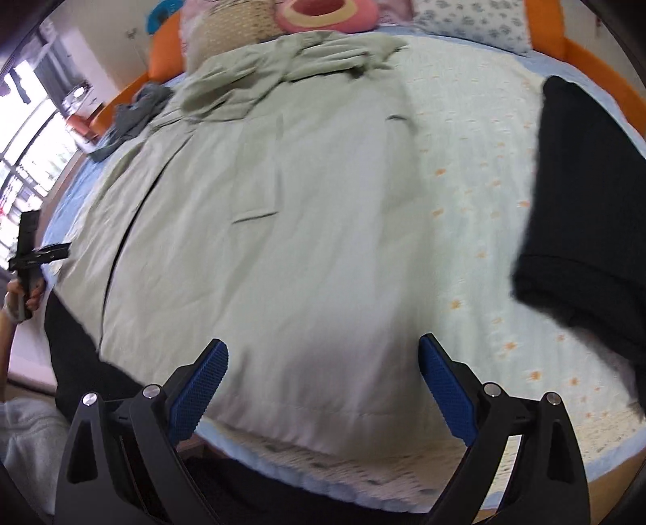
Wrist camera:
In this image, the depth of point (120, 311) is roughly 7.7 in.
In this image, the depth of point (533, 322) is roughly 4.8 in.
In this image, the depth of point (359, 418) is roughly 4.5 in.
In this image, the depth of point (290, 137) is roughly 9.2 in.
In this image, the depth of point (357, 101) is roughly 9.2 in.
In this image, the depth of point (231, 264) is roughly 7.3 in.
